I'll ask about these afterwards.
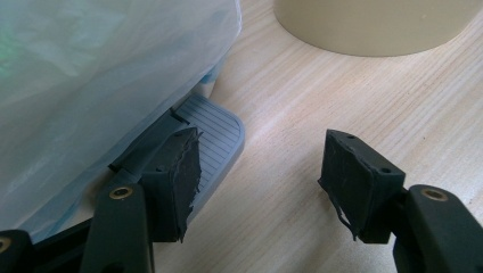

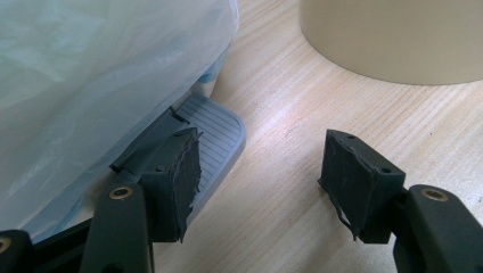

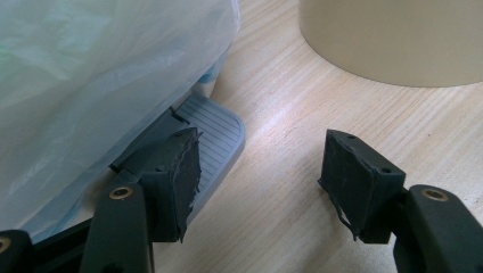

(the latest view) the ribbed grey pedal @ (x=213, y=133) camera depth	11.8 centimetres
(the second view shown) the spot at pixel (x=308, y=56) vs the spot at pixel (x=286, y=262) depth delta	5.7 centimetres
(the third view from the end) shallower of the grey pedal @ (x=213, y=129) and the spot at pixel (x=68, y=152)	The spot at pixel (x=68, y=152)
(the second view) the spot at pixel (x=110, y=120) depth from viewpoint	7.2 centimetres
